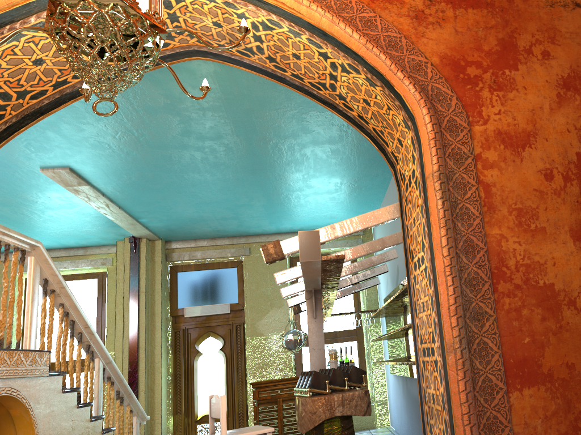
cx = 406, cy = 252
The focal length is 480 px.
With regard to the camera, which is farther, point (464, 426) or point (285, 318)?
point (285, 318)

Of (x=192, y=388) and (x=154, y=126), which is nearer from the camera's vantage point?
(x=154, y=126)

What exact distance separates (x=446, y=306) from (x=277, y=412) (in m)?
7.56

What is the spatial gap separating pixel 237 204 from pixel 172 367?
4018mm

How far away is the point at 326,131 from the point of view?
6.29 m

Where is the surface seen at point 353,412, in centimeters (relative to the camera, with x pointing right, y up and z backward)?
(-43, -137, -412)

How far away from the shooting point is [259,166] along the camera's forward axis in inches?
280

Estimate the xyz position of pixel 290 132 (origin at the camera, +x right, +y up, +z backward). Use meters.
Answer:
(-1.52, 1.54, -6.19)

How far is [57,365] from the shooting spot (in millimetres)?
5427

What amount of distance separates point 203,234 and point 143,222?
134 cm

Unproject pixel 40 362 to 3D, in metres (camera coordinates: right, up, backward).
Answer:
(-3.68, -1.11, -4.87)

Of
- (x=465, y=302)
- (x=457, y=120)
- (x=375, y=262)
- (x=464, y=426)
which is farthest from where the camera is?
(x=375, y=262)

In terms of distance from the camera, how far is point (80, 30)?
2208 mm

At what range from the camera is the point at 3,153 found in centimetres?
584

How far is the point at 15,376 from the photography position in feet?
14.6

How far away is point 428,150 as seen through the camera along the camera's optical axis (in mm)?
3337

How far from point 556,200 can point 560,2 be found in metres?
1.67

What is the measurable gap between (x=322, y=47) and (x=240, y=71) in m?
1.51

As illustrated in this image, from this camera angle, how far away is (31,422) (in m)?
4.67

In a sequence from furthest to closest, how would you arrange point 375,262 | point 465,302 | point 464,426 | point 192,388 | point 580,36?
point 192,388 > point 375,262 > point 580,36 > point 465,302 > point 464,426

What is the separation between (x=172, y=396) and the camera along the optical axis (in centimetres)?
998

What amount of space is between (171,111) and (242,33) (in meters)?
3.56

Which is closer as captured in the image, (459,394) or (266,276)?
(459,394)
